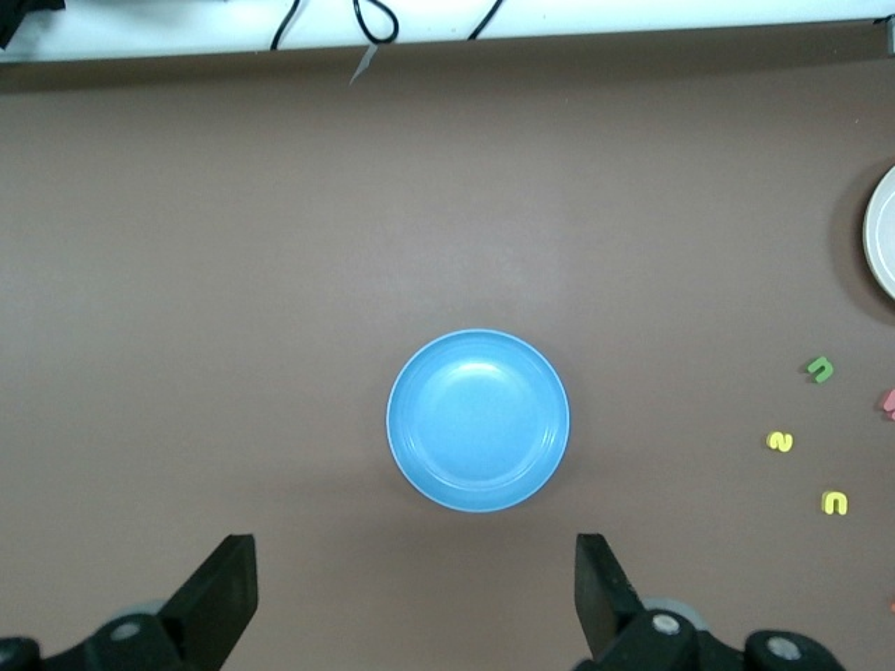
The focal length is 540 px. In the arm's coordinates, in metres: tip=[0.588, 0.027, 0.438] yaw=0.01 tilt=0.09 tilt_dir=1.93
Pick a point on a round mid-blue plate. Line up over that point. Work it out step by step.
Round mid-blue plate: at (477, 418)
Spot straight below the gripper: (456, 396)
Gap right in the image ≈ 0.024 m
Gap up in the image ≈ -0.024 m
Image right, in the arm's axes = (cos(yaw), sin(yaw)) = (cos(0.01), sin(0.01)) = (1.000, 0.010)
Image up, in the arm's axes = (-sin(yaw), cos(yaw)) = (-0.010, 1.000)
Move = gap right * image right + gap up * image up = 0.024 * (1.000, 0.010) + (-0.024) * (-0.010, 1.000) = (0.024, -0.024) m
Target = tip + move = (0.588, 0.027) + (0.024, -0.024) = (0.612, 0.003) m
Length of the move = sqrt(0.024^2 + (-0.024)^2) = 0.034 m
Lined up before the move (within 0.02 m)? 0.034 >= 0.02, so no
